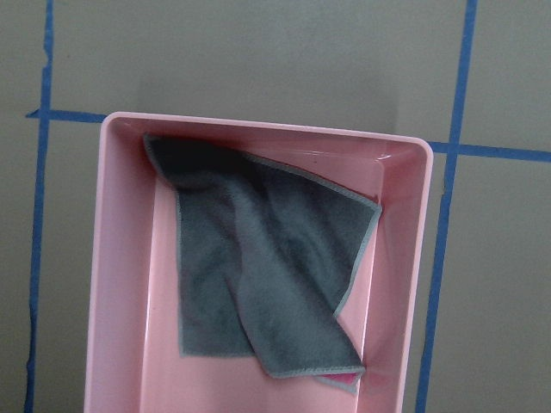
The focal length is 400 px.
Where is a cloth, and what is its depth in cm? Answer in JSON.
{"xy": [274, 237], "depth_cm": 36.9}
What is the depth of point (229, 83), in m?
0.393
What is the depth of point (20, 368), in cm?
41.6
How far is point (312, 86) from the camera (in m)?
0.391
